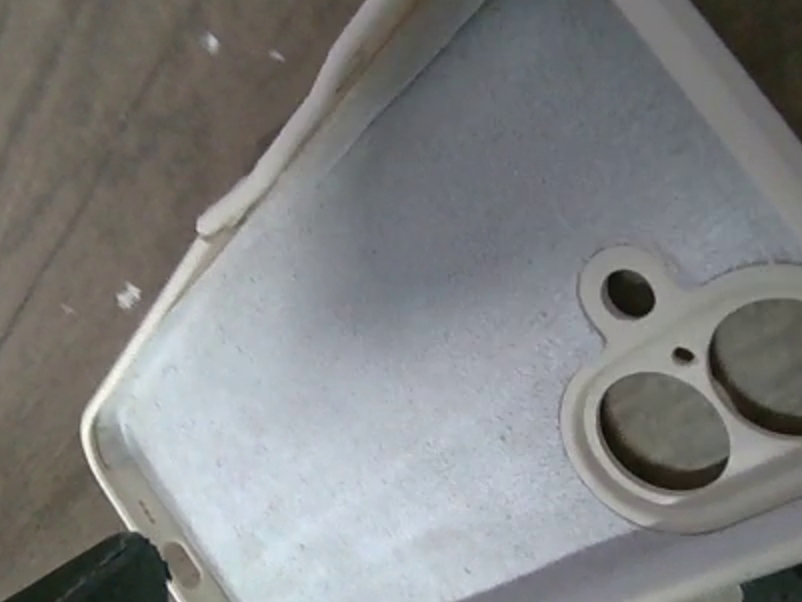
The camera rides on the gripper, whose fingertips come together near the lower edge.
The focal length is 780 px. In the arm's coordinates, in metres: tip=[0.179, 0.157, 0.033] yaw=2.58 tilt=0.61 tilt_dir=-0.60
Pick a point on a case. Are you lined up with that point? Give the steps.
Case: at (409, 405)
Spot straight below the gripper: (543, 496)
Gap right in the picture ≈ -0.025 m
Gap up in the picture ≈ 0.007 m
Picture right, in the arm's axes = (cos(yaw), sin(yaw)) = (cos(2.58), sin(2.58)) = (-0.846, 0.533)
Picture up, in the arm's axes = (-sin(yaw), cos(yaw)) = (-0.533, -0.846)
Move = gap right · picture right + gap up · picture up = -0.025 · (-0.846, 0.533) + 0.007 · (-0.533, -0.846) = (0.017, -0.019) m
New position = tip + move = (0.179, 0.157) + (0.017, -0.019) = (0.196, 0.138) m
Length of the move = √(0.017² + (-0.019)²) = 0.025 m
Lined up (within 0.02 m)? 0.025 ≥ 0.02, so no
